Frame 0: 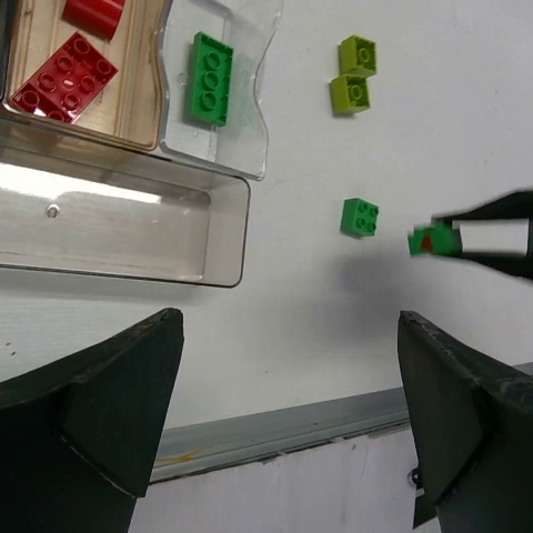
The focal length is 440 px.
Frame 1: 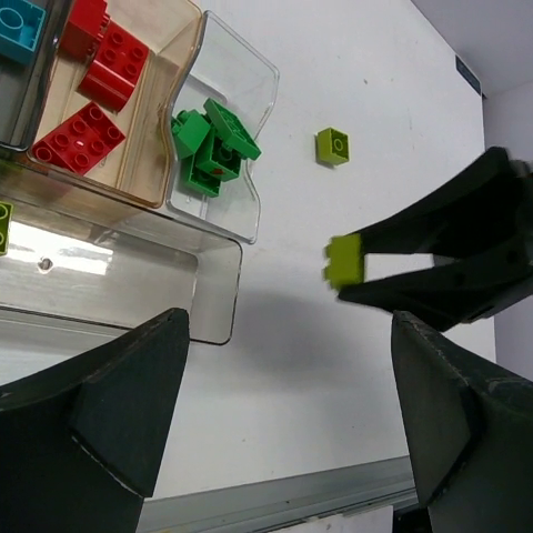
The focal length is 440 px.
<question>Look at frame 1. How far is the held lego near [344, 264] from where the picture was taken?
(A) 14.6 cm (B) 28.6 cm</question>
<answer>(B) 28.6 cm</answer>
